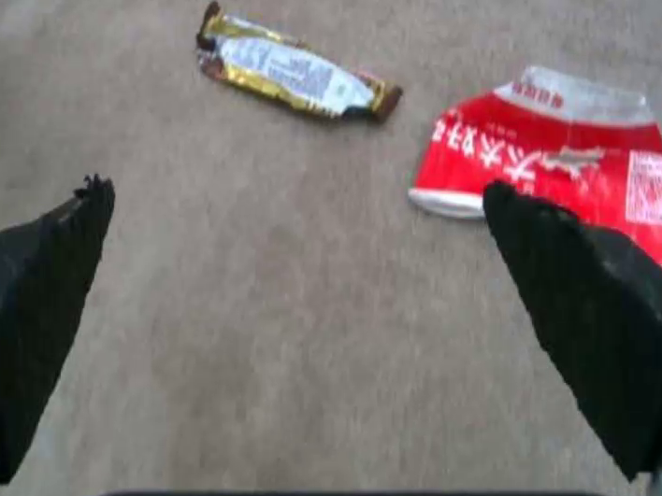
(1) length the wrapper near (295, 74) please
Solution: 0.195 metres.
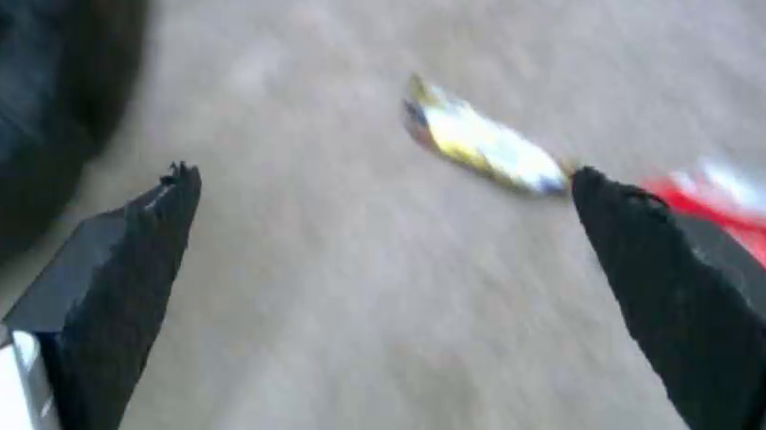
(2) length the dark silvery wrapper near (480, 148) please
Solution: 0.196 metres.
